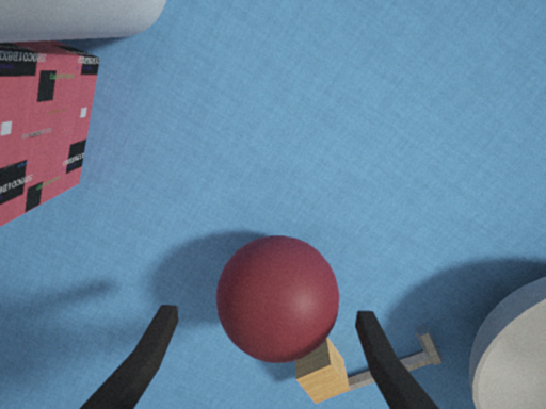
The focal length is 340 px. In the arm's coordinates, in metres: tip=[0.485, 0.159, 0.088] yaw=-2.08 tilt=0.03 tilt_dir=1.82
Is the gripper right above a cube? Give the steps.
Cube: at (322, 373)
Going straight down, the gripper lands at: (270, 264)
Gap right in the image ≈ 0.036 m
Gap up in the image ≈ -0.064 m
Image right, in the arm's axes = (cos(yaw), sin(yaw)) = (cos(-2.08), sin(-2.08)) = (-0.487, -0.873)
Image up, in the arm's axes = (-sin(yaw), cos(yaw)) = (0.873, -0.487)
Move = gap right · image right + gap up · image up = 0.036 · (-0.487, -0.873) + (-0.064) · (0.873, -0.487) = (-0.073, 0.000) m
Target = tip + move = (0.485, 0.159) + (-0.073, 0.000) = (0.412, 0.159) m
Distance to move = √((-0.073)² + 0.000²) = 0.073 m
Lined up (within 0.02 m)? 0.073 ≥ 0.02, so no
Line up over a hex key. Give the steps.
Hex key: at (408, 360)
Going straight down, the gripper lands at: (270, 264)
Gap right in the image ≈ 0.099 m
Gap up in the image ≈ -0.070 m
Image right, in the arm's axes = (cos(yaw), sin(yaw)) = (cos(-2.08), sin(-2.08)) = (-0.487, -0.873)
Image up, in the arm's axes = (-sin(yaw), cos(yaw)) = (0.873, -0.487)
Move = gap right · image right + gap up · image up = 0.099 · (-0.487, -0.873) + (-0.070) · (0.873, -0.487) = (-0.109, -0.052) m
Target = tip + move = (0.485, 0.159) + (-0.109, -0.052) = (0.376, 0.107) m
Distance to move = √((-0.109)² + (-0.052)²) = 0.121 m
Lined up to begin with (within 0.02 m)? 0.121 ≥ 0.02, so no
